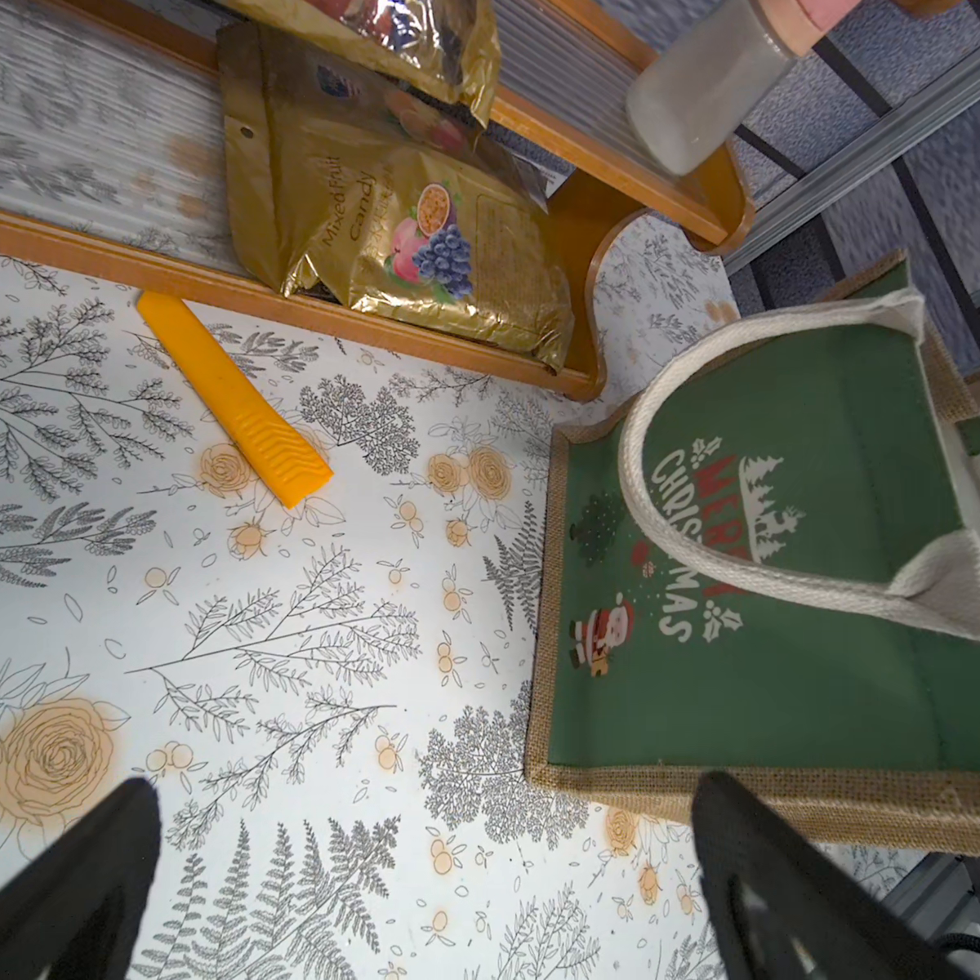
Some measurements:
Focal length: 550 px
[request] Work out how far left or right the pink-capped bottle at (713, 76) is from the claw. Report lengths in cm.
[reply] It comes to 16.3 centimetres to the right.
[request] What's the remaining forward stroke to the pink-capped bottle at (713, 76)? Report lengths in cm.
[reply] Looks like 30.6 centimetres.
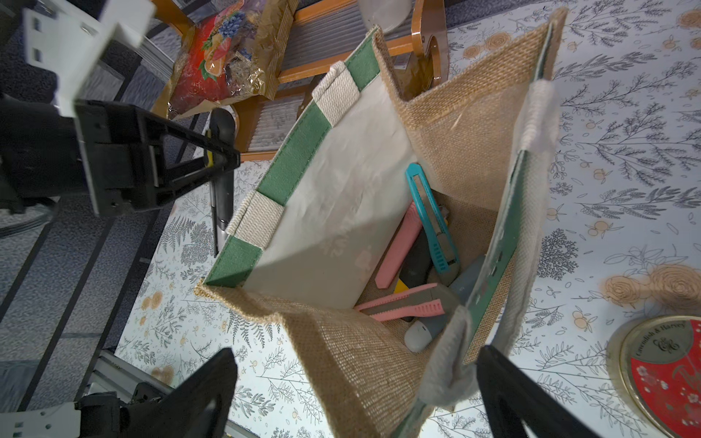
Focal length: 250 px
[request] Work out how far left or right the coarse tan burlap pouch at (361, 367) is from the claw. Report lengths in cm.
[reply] It comes to 0.4 centimetres to the right.
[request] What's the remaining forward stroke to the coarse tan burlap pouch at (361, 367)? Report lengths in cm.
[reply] Looks like 3.8 centimetres.
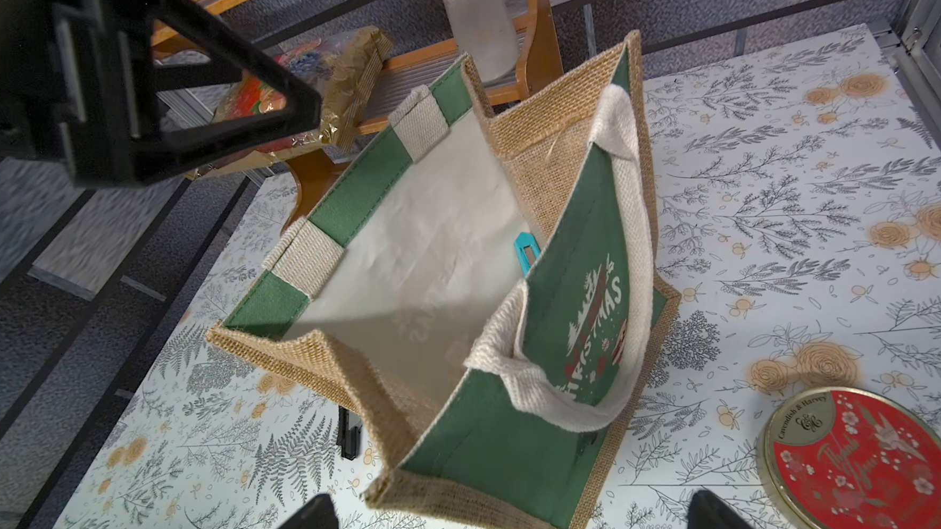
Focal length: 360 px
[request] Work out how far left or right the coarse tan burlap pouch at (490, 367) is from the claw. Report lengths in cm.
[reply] It comes to 0.7 centimetres to the left.
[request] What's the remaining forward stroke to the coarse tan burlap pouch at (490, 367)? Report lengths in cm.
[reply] Looks like 4.1 centimetres.
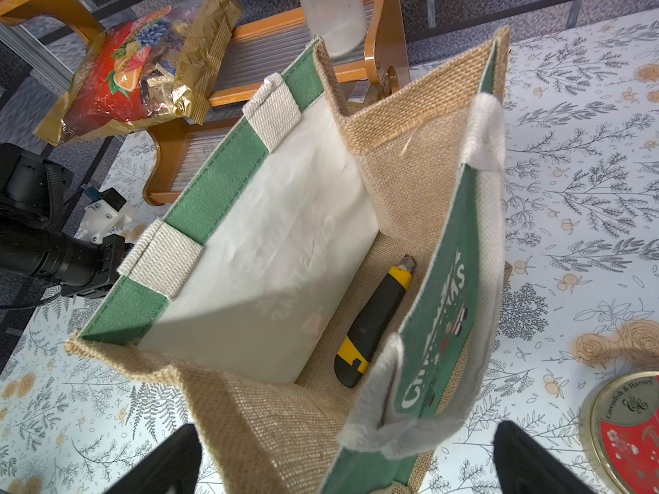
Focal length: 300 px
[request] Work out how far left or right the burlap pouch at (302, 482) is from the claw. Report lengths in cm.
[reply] It comes to 1.9 centimetres to the left.
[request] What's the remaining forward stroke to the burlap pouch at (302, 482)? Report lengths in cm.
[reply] Looks like 1.5 centimetres.
